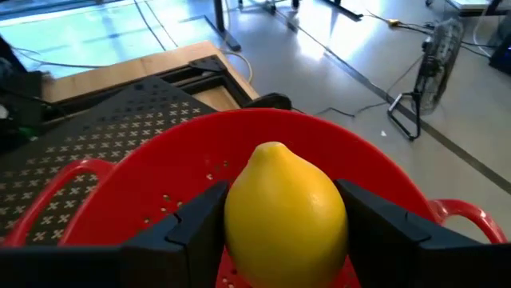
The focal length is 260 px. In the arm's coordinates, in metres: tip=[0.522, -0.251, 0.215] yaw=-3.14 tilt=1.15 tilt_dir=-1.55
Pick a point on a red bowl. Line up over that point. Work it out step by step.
Red bowl: pixel (152, 188)
Spot straight below the gripper: (286, 188)
Gap right in the picture ≈ -0.069 m
Gap up in the picture ≈ 0.017 m
Picture right, in the arm's axes = (cos(yaw), sin(yaw)) = (cos(-3.14), sin(-3.14)) = (-1.000, -0.002)
Picture up, in the arm's axes = (-sin(yaw), cos(yaw)) = (0.002, -1.000)
Move = gap right · picture right + gap up · picture up = -0.069 · (-1.000, -0.002) + 0.017 · (0.002, -1.000) = (0.069, -0.017) m
Target = tip + move = (0.522, -0.251) + (0.069, -0.017) = (0.591, -0.268) m
Distance to move = √(0.069² + (-0.017)²) = 0.071 m
Lined up before moving (within 0.02 m)? 0.071 ≥ 0.02, so no
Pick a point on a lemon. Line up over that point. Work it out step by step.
Lemon: pixel (285, 210)
Spot straight below the gripper: (286, 188)
Gap right in the picture ≈ -0.002 m
Gap up in the picture ≈ -0.023 m
Picture right, in the arm's axes = (cos(yaw), sin(yaw)) = (cos(-3.14), sin(-3.14)) = (-1.000, -0.002)
Picture up, in the arm's axes = (-sin(yaw), cos(yaw)) = (0.002, -1.000)
Move = gap right · picture right + gap up · picture up = -0.002 · (-1.000, -0.002) + (-0.023) · (0.002, -1.000) = (0.002, 0.023) m
Target = tip + move = (0.522, -0.251) + (0.002, 0.023) = (0.524, -0.228) m
Distance to move = √(0.002² + 0.023²) = 0.023 m
Lined up before moving (within 0.02 m)? 0.023 ≥ 0.02, so no
